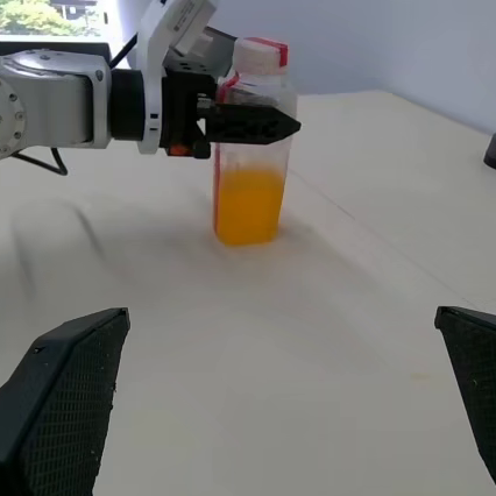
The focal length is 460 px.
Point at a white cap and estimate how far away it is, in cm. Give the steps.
Location: (262, 57)
Edges: (233, 53), (287, 59)
Span in the image = √((287 − 233)² + (59 − 53)²) = 54 px
Actual span ≈ 3.9 cm
Depth = focal length × actual span / span in the image = 460 × 3.9 / 54 = 33.2 cm
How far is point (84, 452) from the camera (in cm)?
7.5
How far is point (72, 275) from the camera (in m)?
0.354
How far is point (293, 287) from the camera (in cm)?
36.1
